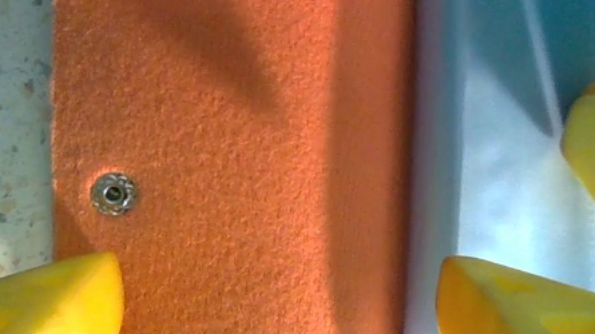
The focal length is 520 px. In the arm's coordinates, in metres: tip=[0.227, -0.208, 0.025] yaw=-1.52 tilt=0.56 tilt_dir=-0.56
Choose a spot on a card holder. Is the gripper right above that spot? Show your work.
Card holder: at (245, 119)
Going straight down, the gripper lands at: (261, 264)
Error right in the image ≈ -0.004 m
Error up in the image ≈ 0.029 m
Image right, in the arm's axes = (cos(yaw), sin(yaw)) = (cos(-1.52), sin(-1.52)) = (0.051, -0.999)
Image up, in the arm's axes = (-sin(yaw), cos(yaw)) = (0.999, 0.051)
Move = error right × image right + error up × image up = -0.004 × (0.051, -0.999) + 0.029 × (0.999, 0.051) = (0.029, 0.005) m
Target = tip + move = (0.227, -0.208) + (0.029, 0.005) = (0.256, -0.203) m
Length of the move = √(0.029² + 0.005²) = 0.029 m
Lined up (within 0.02 m)? 0.029 ≥ 0.02, so no
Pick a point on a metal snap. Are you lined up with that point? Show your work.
Metal snap: at (114, 194)
Going straight down, the gripper lands at: (261, 264)
Error right in the image ≈ -0.027 m
Error up in the image ≈ 0.016 m
Image right, in the arm's axes = (cos(yaw), sin(yaw)) = (cos(-1.52), sin(-1.52)) = (0.051, -0.999)
Image up, in the arm's axes = (-sin(yaw), cos(yaw)) = (0.999, 0.051)
Move = error right × image right + error up × image up = -0.027 × (0.051, -0.999) + 0.016 × (0.999, 0.051) = (0.015, 0.028) m
Target = tip + move = (0.227, -0.208) + (0.015, 0.028) = (0.242, -0.180) m
Length of the move = √(0.015² + 0.028²) = 0.032 m
Lined up (within 0.02 m)? 0.032 ≥ 0.02, so no
